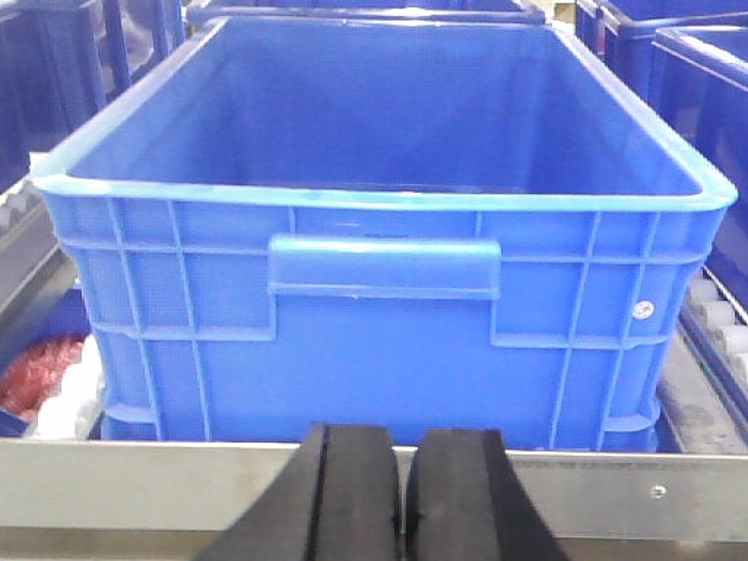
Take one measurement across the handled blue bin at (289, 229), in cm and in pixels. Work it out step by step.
Actual size ≈ 30.2 cm
Opposite edges: (55, 224), (710, 239)
Size in the image = √((710 - 55)² + (239 - 224)²) = 655 px
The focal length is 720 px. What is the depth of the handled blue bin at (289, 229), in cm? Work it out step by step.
Distance from the camera = focal length · actual size / size in the image = 720 · 30.2 / 655 = 33.2 cm
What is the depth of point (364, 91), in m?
0.691
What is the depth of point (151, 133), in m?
0.462
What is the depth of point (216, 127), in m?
0.634
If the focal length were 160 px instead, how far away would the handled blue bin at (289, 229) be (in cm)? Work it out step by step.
Distance from the camera = focal length · actual size / size in the image = 160 · 30.2 / 655 = 7.4 cm
